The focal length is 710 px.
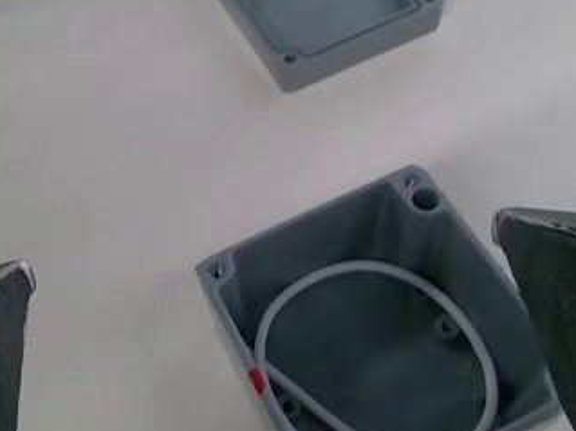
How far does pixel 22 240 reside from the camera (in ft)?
0.779

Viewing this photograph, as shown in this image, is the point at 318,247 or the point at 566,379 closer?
the point at 566,379

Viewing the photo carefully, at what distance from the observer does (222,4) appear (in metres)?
0.295

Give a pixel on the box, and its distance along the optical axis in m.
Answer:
(374,375), 0.207 m

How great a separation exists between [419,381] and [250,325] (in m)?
0.051

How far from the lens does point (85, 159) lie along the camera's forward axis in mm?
255

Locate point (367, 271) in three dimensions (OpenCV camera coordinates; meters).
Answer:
(0.023, 0.017, 0.212)

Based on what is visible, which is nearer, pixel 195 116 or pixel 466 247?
pixel 466 247

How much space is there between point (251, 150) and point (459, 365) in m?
0.105

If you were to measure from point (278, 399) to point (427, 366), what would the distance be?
1.85 inches

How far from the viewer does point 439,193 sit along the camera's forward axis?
0.190 metres

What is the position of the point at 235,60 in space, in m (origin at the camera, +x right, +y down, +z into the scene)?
(-0.021, -0.063, 0.283)

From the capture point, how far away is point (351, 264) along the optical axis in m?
0.208

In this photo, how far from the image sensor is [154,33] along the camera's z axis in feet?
0.945

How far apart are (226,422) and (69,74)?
154mm

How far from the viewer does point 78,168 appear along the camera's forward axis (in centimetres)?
25.3

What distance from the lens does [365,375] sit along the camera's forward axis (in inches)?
8.14

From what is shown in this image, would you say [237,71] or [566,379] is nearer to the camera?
[566,379]
